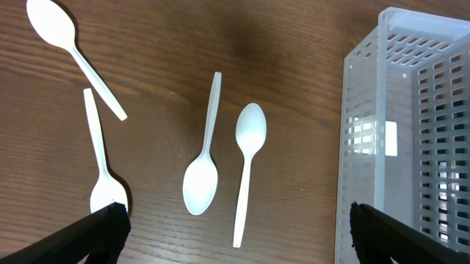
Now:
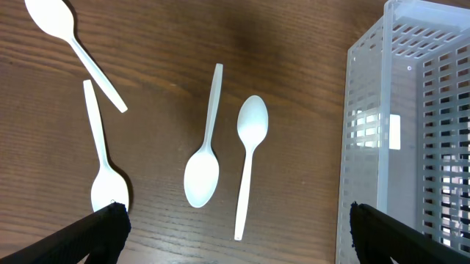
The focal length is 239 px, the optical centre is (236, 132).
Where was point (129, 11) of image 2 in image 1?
[129, 21]
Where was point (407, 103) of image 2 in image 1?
[404, 110]
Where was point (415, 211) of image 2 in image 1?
[412, 217]
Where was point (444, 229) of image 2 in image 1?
[442, 236]
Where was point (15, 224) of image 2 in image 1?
[13, 233]
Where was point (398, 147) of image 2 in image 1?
[395, 154]
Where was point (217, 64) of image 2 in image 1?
[216, 73]
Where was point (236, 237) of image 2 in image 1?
[234, 245]
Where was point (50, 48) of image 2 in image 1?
[51, 57]
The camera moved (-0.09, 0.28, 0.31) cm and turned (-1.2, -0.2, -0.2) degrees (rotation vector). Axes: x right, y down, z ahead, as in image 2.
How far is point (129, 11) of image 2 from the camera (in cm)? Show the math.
Same point in image 1: (129, 21)
Lens distortion: small
With the camera's turn undone = (129, 21) rotated by (1.2, 0.2, 0.2) degrees = (129, 15)
Disparity in y = 15 - 11 = 4 px, too small to triangulate
Estimated depth ≈ 28.7 cm
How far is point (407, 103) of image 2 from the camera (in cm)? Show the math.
Same point in image 1: (404, 110)
Lens distortion: small
With the camera's turn undone = (404, 110) rotated by (1.2, 0.2, 0.2) degrees = (406, 105)
Disparity in y = 105 - 103 = 2 px, too small to triangulate
Estimated depth ≈ 31.5 cm
